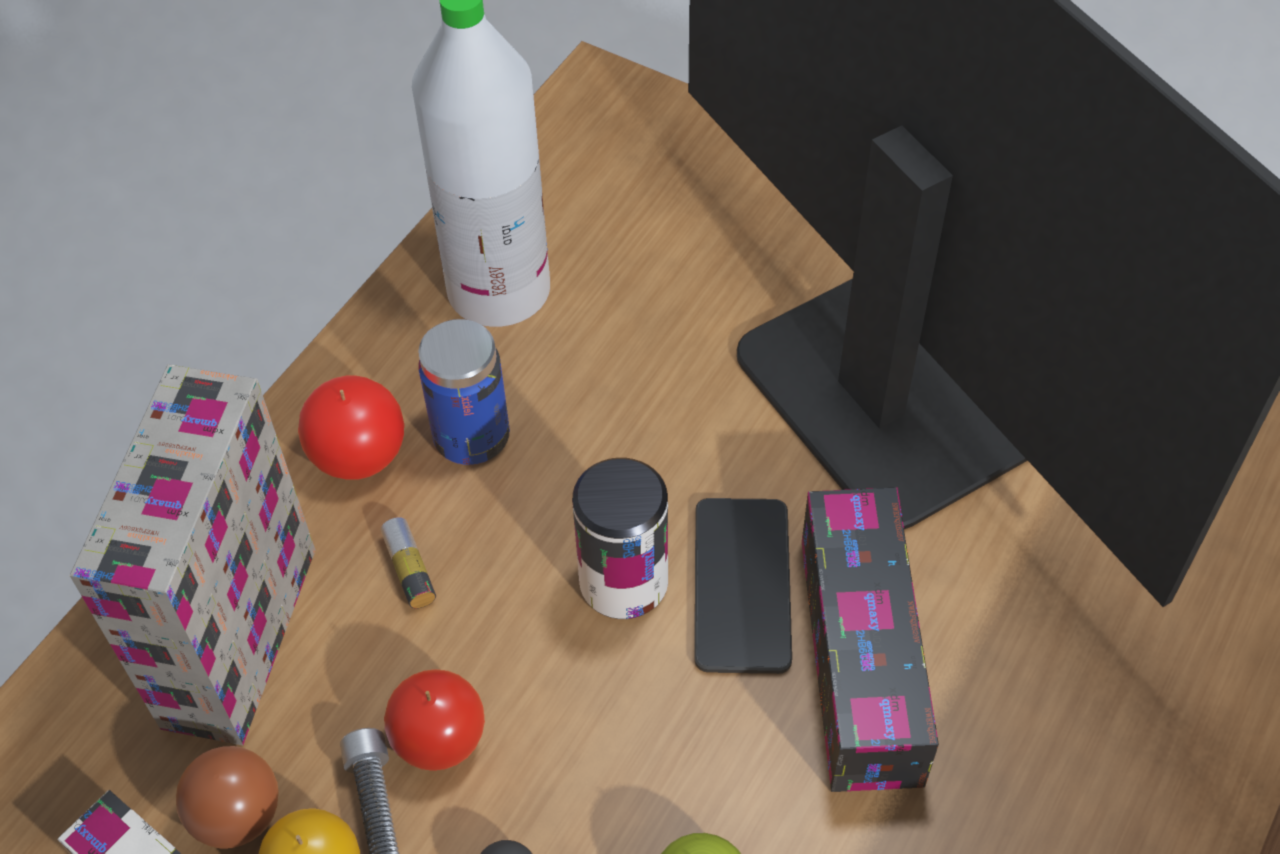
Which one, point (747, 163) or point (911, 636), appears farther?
point (747, 163)

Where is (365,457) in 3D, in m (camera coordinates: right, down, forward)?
(-0.207, 0.023, 1.241)

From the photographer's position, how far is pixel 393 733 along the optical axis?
3.647 feet

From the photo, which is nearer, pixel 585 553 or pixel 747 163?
pixel 585 553

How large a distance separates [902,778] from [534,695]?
0.265m

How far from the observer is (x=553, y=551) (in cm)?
124.7

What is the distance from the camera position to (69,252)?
224.7 centimetres

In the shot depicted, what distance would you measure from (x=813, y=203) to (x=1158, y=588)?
396mm

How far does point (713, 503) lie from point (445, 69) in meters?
0.378

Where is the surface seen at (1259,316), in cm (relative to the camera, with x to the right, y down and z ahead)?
(33.1, -5.9, 88.2)

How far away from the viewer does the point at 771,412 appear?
1.318m

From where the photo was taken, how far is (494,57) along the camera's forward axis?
3.841 feet

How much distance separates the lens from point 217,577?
3.473 feet

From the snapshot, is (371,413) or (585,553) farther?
(371,413)

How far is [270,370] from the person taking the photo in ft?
6.972

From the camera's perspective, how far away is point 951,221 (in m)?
1.112

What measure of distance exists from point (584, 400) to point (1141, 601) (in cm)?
45.5
